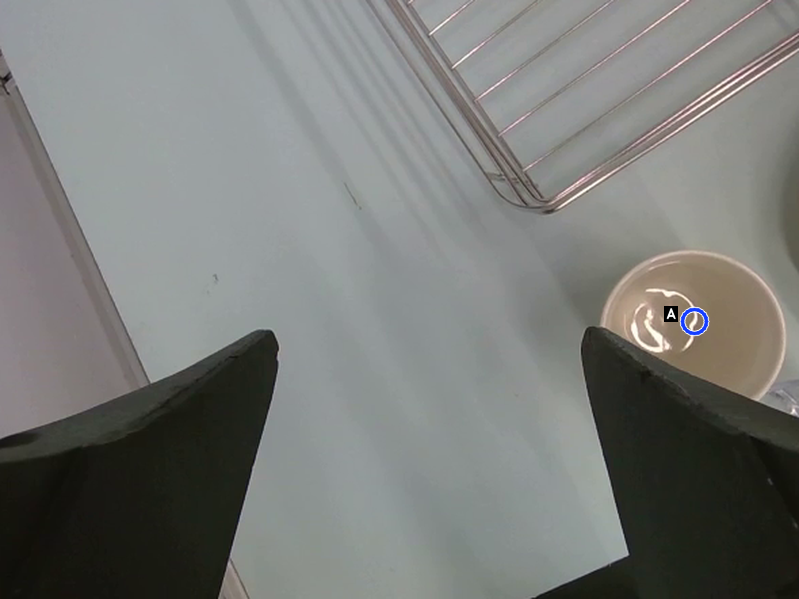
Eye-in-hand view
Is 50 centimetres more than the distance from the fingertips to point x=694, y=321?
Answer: Yes.
